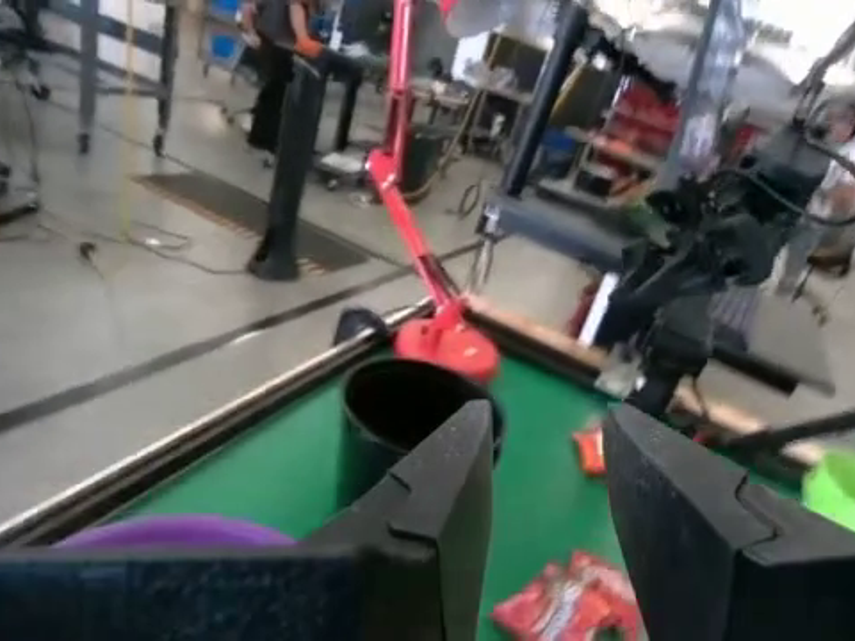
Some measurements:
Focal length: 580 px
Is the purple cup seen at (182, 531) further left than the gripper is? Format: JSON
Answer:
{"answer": true}
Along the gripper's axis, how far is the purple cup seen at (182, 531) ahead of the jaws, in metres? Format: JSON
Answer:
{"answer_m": 0.140}
